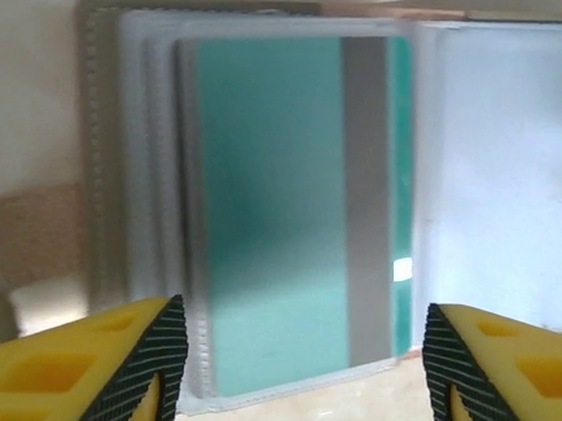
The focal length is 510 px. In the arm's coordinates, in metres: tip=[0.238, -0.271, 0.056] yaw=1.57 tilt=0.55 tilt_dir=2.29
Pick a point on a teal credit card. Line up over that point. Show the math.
Teal credit card: at (273, 215)
Spot straight below the gripper: (248, 266)
Gap right in the picture ≈ 0.006 m
Gap up in the picture ≈ 0.013 m
Picture right, in the arm's axes = (cos(yaw), sin(yaw)) = (cos(1.57), sin(1.57)) = (0.001, 1.000)
Picture up, in the arm's axes = (-sin(yaw), cos(yaw)) = (-1.000, 0.001)
Move = gap right × picture right + gap up × picture up = 0.006 × (0.001, 1.000) + 0.013 × (-1.000, 0.001) = (-0.013, 0.006) m
Goal = tip + move = (0.238, -0.271) + (-0.013, 0.006) = (0.225, -0.265) m
Length of the move = √((-0.013)² + 0.006²) = 0.014 m
Lined up before moving (within 0.02 m)? 0.014 < 0.02, so yes
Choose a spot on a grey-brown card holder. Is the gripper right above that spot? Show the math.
Grey-brown card holder: at (95, 150)
Spot straight below the gripper: (248, 266)
Gap right in the picture ≈ -0.034 m
Gap up in the picture ≈ 0.029 m
Picture right, in the arm's axes = (cos(yaw), sin(yaw)) = (cos(1.57), sin(1.57)) = (0.001, 1.000)
Picture up, in the arm's axes = (-sin(yaw), cos(yaw)) = (-1.000, 0.001)
Move = gap right × picture right + gap up × picture up = -0.034 × (0.001, 1.000) + 0.029 × (-1.000, 0.001) = (-0.029, -0.034) m
Goal = tip + move = (0.238, -0.271) + (-0.029, -0.034) = (0.209, -0.305) m
Length of the move = √((-0.029)² + (-0.034)²) = 0.045 m
Lined up (within 0.02 m)? 0.045 ≥ 0.02, so no
